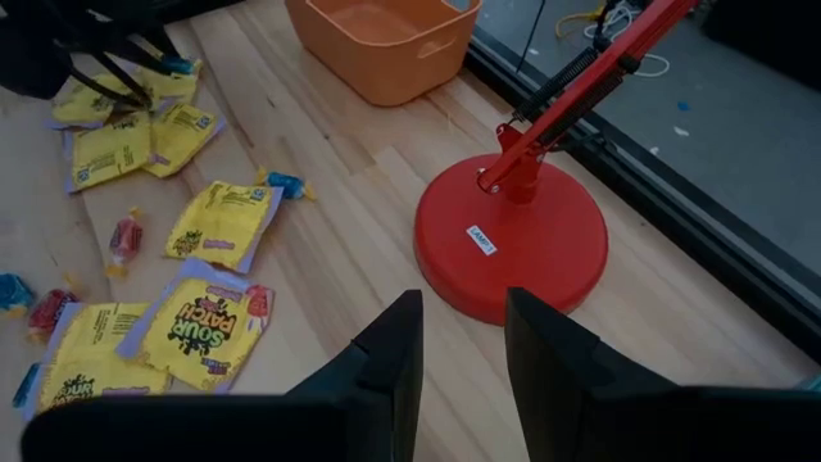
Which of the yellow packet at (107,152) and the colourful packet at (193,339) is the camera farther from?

yellow packet

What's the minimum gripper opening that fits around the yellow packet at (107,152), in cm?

7.2

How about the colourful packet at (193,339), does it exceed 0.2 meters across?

no

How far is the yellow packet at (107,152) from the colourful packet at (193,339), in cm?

21.4

